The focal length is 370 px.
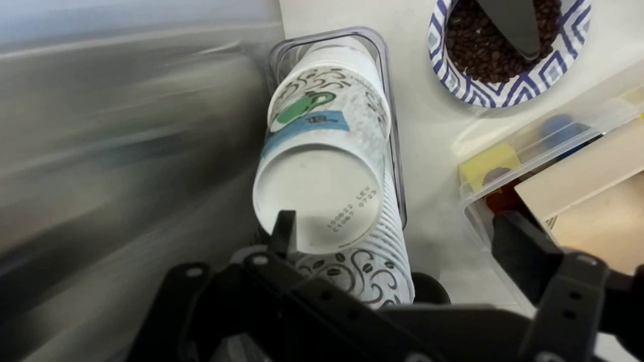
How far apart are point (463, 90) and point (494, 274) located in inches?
11.44

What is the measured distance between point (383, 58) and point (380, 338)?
0.949ft

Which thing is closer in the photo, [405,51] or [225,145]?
[225,145]

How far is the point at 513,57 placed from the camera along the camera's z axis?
39.1 cm

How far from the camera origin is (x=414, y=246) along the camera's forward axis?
52.7cm

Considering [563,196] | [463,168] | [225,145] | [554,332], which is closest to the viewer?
[554,332]

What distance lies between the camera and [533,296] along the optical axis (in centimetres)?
13.2

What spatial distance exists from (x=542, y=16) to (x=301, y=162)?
1.122 ft

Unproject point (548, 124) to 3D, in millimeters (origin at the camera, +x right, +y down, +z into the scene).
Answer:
(252, -65, 415)

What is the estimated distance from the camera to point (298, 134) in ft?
0.545

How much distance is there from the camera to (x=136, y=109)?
0.199 meters

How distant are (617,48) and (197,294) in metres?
0.484

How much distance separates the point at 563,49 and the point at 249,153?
327mm

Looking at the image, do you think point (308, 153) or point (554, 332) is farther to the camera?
point (308, 153)

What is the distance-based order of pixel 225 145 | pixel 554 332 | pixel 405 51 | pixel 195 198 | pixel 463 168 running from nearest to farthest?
pixel 554 332
pixel 195 198
pixel 225 145
pixel 405 51
pixel 463 168

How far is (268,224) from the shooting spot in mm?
180

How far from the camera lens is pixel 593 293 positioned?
0.302 ft

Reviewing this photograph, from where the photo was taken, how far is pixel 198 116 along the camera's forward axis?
9.64 inches

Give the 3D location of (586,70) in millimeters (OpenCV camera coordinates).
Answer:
(286, -123, 403)

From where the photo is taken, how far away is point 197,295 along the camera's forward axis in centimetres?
9.8

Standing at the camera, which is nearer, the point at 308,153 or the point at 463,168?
the point at 308,153

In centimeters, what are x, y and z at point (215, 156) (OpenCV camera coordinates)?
(-7.7, -1.8, 25.9)

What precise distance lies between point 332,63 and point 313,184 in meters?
0.114
